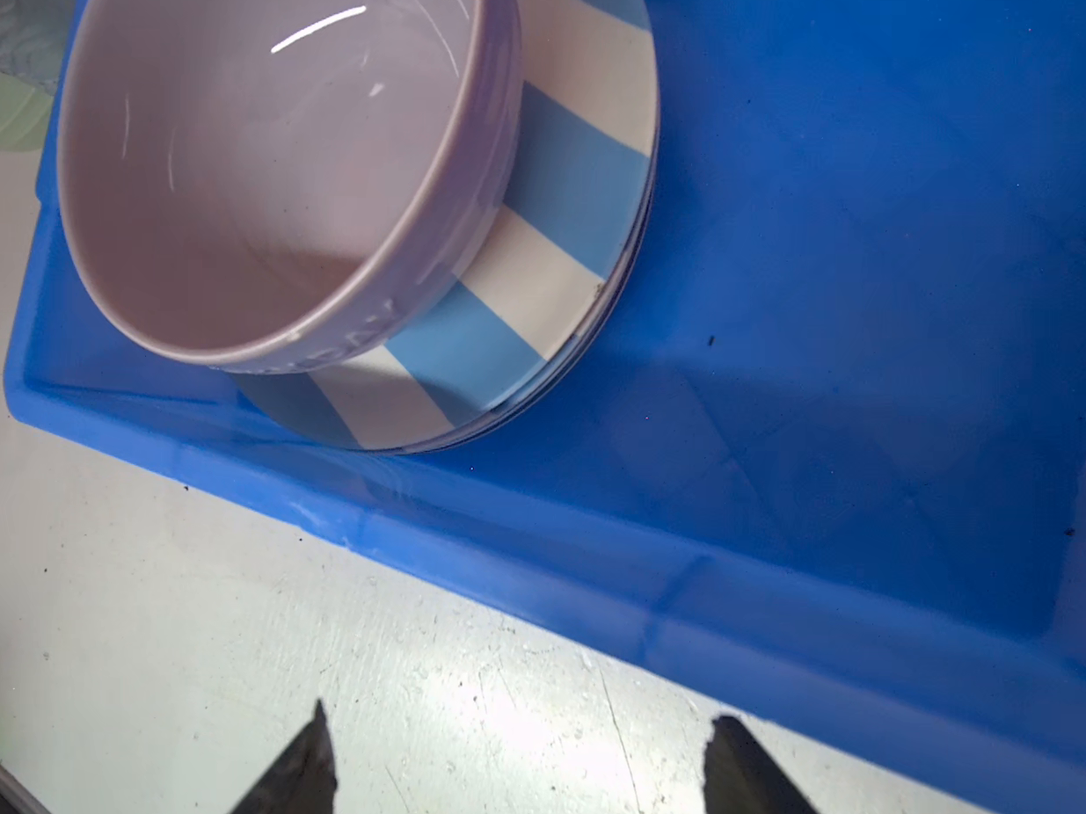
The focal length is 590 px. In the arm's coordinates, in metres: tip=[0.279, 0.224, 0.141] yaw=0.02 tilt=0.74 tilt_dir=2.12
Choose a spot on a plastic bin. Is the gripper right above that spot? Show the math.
Plastic bin: at (955, 468)
Spot straight below the gripper: (665, 616)
Offset right in the image ≈ 0.089 m
Offset up in the image ≈ 0.046 m
Image right, in the arm's axes = (cos(yaw), sin(yaw)) = (cos(0.02), sin(0.02)) = (1.000, 0.020)
Image up, in the arm's axes = (-sin(yaw), cos(yaw)) = (-0.020, 1.000)
Move = offset right · image right + offset up · image up = 0.089 · (1.000, 0.020) + 0.046 · (-0.020, 1.000) = (0.088, 0.048) m
Goal = tip + move = (0.279, 0.224) + (0.088, 0.048) = (0.367, 0.272) m
Length of the move = √(0.088² + 0.048²) = 0.100 m
Lined up (within 0.02 m)? 0.100 ≥ 0.02, so no
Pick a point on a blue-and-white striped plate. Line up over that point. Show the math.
Blue-and-white striped plate: at (486, 352)
Spot straight below the gripper: (665, 616)
Offset right in the image ≈ -0.046 m
Offset up in the image ≈ 0.084 m
Image right, in the arm's axes = (cos(yaw), sin(yaw)) = (cos(0.02), sin(0.02)) = (1.000, 0.020)
Image up, in the arm's axes = (-sin(yaw), cos(yaw)) = (-0.020, 1.000)
Move = offset right · image right + offset up · image up = -0.046 · (1.000, 0.020) + 0.084 · (-0.020, 1.000) = (-0.048, 0.083) m
Goal = tip + move = (0.279, 0.224) + (-0.048, 0.083) = (0.231, 0.307) m
Length of the move = √((-0.048)² + 0.083²) = 0.096 m
Lined up to begin with (within 0.02 m)? 0.096 ≥ 0.02, so no
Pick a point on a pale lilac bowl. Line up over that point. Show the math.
Pale lilac bowl: at (287, 139)
Spot straight below the gripper: (665, 616)
Offset right in the image ≈ -0.124 m
Offset up in the image ≈ 0.167 m
Image right, in the arm's axes = (cos(yaw), sin(yaw)) = (cos(0.02), sin(0.02)) = (1.000, 0.020)
Image up, in the arm's axes = (-sin(yaw), cos(yaw)) = (-0.020, 1.000)
Move = offset right · image right + offset up · image up = -0.124 · (1.000, 0.020) + 0.167 · (-0.020, 1.000) = (-0.127, 0.165) m
Goal = tip + move = (0.279, 0.224) + (-0.127, 0.165) = (0.152, 0.389) m
Length of the move = √((-0.127)² + 0.165²) = 0.208 m
Lined up to begin with (within 0.02 m)? 0.208 ≥ 0.02, so no
